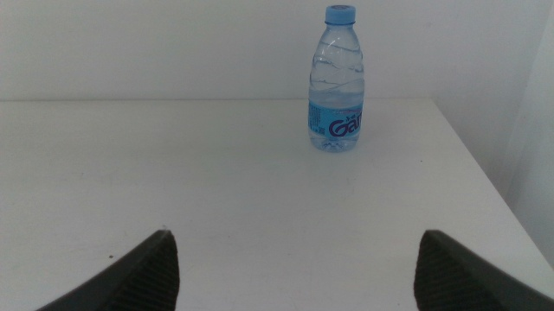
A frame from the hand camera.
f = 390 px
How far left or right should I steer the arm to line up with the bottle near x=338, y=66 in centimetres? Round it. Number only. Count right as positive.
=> 6
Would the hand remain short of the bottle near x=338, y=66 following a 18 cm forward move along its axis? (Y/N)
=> Y.
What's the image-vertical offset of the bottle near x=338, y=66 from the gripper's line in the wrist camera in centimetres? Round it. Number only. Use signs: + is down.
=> -2
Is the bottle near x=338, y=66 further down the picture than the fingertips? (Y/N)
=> N.
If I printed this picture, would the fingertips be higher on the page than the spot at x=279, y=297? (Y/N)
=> Y.
